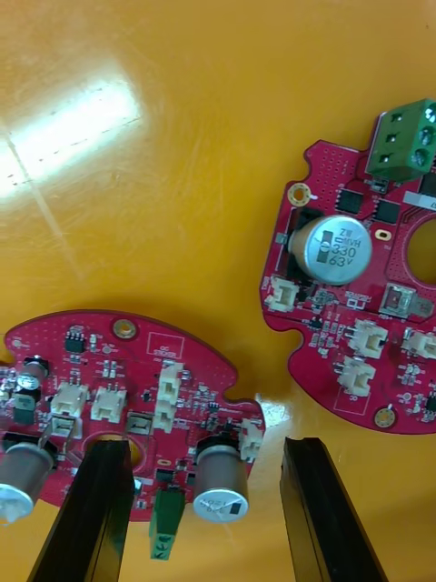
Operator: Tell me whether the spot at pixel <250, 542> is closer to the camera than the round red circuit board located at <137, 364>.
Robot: No.
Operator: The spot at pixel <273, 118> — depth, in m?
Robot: The photo places the spot at pixel <273, 118> at a depth of 0.094m.
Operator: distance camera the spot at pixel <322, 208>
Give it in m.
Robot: The z-distance from the camera to the spot at pixel <322, 208> is 0.094m.
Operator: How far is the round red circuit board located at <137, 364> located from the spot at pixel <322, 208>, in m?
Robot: As the crow flies, the round red circuit board located at <137, 364> to the spot at pixel <322, 208> is 0.066m.
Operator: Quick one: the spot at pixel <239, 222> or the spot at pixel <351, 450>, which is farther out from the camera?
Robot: Of the two, the spot at pixel <351, 450> and the spot at pixel <239, 222>, the farther is the spot at pixel <351, 450>.
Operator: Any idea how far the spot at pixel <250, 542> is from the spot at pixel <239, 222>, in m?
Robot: distance from the spot at pixel <250, 542> to the spot at pixel <239, 222> is roughly 0.125m
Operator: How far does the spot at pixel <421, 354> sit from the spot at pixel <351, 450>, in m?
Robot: A straight line from the spot at pixel <351, 450> to the spot at pixel <421, 354> would be 0.052m long.
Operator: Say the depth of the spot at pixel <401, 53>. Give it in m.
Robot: From the viewpoint of this photo, the spot at pixel <401, 53> is 0.090m away.
